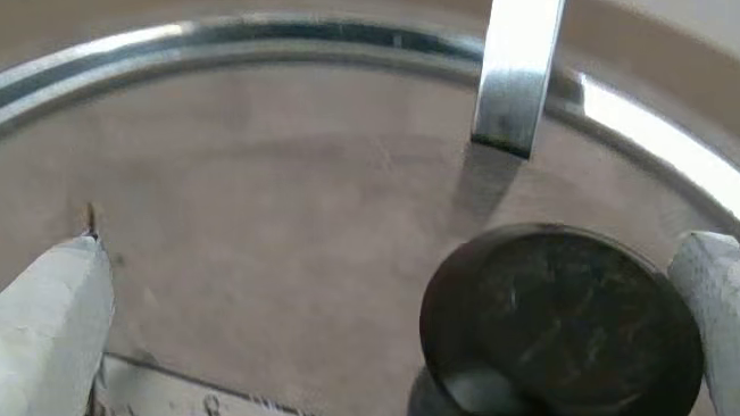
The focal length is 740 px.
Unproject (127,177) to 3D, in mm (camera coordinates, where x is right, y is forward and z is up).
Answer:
(-59, 178, 7)

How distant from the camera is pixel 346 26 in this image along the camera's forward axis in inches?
8.28

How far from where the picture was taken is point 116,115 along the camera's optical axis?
0.187 m

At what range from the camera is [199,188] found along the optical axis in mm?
179

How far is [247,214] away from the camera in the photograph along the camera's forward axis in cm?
17.5

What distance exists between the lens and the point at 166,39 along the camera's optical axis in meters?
0.200

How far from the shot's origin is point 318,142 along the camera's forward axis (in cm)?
19.1

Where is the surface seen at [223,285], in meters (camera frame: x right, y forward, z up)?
(-0.033, 0.162, -0.017)

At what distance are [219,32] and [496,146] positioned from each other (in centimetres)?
8.0

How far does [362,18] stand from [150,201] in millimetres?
79

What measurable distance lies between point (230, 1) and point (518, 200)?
0.097m

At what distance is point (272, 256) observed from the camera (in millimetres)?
168

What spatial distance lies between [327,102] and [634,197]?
0.269 ft

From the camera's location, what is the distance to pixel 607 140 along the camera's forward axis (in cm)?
20.1
